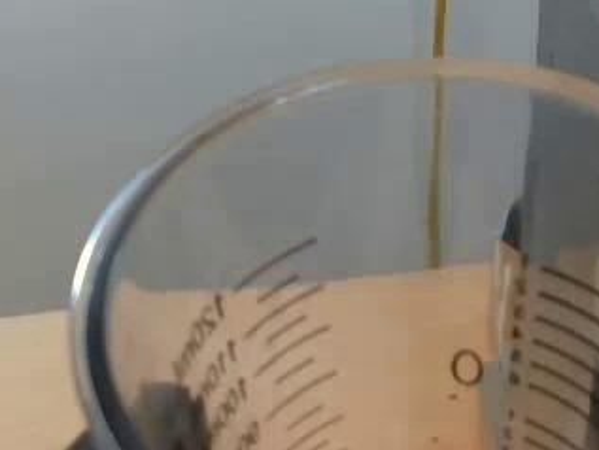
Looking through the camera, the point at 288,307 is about 0.12 meters away.
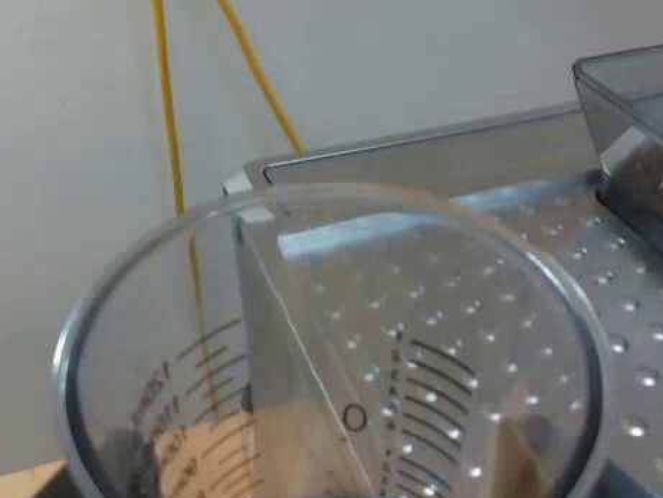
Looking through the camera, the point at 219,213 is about 0.11 meters away.
